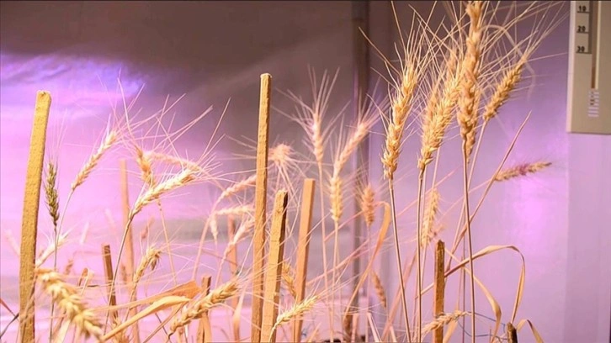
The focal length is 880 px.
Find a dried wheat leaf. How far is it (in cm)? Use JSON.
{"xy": [148, 312], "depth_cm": 67.5}
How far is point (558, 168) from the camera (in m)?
1.049
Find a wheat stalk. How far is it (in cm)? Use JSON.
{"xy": [392, 157], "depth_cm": 72.0}
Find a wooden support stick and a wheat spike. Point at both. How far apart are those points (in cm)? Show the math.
Wooden support stick: pixel (232, 255), depth: about 95.3 cm
Wheat spike: pixel (438, 113), depth: about 72.8 cm
Difference in the image plane: about 23.4 cm
Depth difference = 95.3 - 72.8 = 22.5 cm
Total distance = sqrt(difference in the image plane^2 + depth difference^2) = sqrt(23.4^2 + 22.5^2) = 32.5 cm
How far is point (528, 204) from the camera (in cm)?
110.0
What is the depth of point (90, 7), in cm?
121.2
